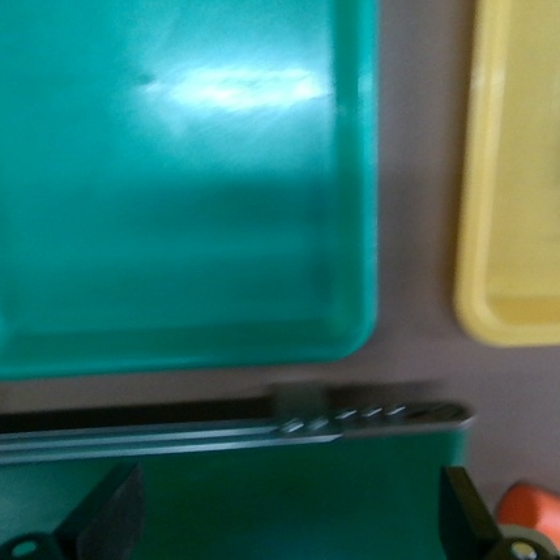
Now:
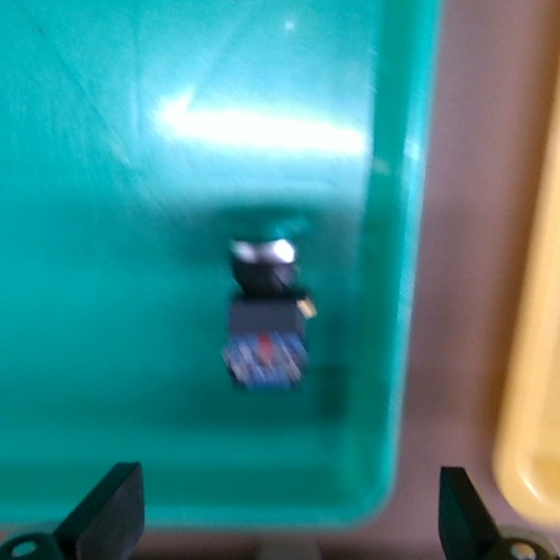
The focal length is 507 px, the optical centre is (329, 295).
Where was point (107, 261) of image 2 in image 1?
[128, 156]
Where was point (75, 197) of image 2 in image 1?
[97, 104]
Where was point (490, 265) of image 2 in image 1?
[440, 137]
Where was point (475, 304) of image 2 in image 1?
[431, 172]
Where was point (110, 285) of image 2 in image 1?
[132, 176]
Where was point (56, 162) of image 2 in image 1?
[79, 75]
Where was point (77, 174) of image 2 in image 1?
[97, 84]
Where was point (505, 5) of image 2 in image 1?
out of view
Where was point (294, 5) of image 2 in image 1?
out of view
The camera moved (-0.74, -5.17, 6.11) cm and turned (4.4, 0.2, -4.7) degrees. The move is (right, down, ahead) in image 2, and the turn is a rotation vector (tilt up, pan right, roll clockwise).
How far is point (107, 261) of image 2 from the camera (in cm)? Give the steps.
In image 1: (128, 156)
Lens distortion: small
Corrected for the turn = (128, 156) rotated by (-4.4, -0.2, 4.7) degrees = (140, 181)
Disparity in y = 181 - 261 = -80 px
Pixels from centre = 181 - 295 = -114 px
Depth = (focal length * move down - pixels from centre * move ahead) / disparity = (507 * (-5.17) - (-114) * 6.11) / (-80) = (-2621.19 - (-696.54)) / (-80) = -1924.65 / (-80) = 24.1 cm
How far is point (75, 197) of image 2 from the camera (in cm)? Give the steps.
In image 1: (97, 104)
Lens distortion: small
Corrected for the turn = (97, 104) rotated by (-4.4, -0.2, 4.7) degrees = (116, 129)
Disparity in y = 129 - 197 = -68 px
Pixels from centre = 129 - 295 = -166 px
Depth = (focal length * move down - pixels from centre * move ahead) / disparity = (507 * (-5.17) - (-166) * 6.11) / (-68) = (-2621.19 - (-1014.26)) / (-68) = -1606.93 / (-68) = 23.6 cm
